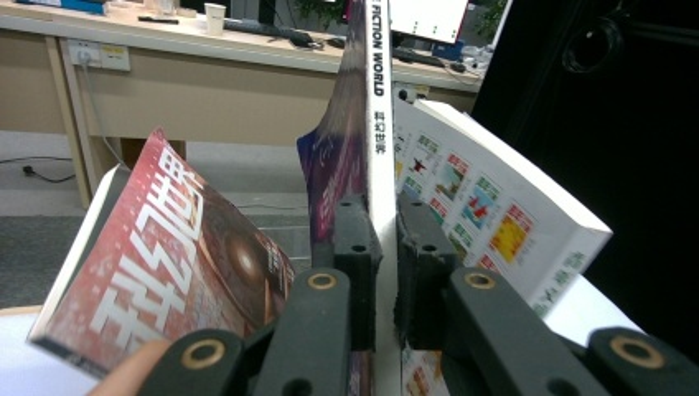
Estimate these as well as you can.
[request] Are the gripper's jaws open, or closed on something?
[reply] The jaws are closed on the spine of a thin book or magazine.
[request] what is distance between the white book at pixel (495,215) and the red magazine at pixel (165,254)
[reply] approximately 0.185 m
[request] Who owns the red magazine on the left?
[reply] The photo can't tell me who owns it.
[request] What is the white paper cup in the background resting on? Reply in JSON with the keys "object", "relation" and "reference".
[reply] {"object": "white paper cup", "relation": "on", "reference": "desk"}
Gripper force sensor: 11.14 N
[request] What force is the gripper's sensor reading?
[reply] 11.14 N
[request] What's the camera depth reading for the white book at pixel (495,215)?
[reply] approximately 0.212 m
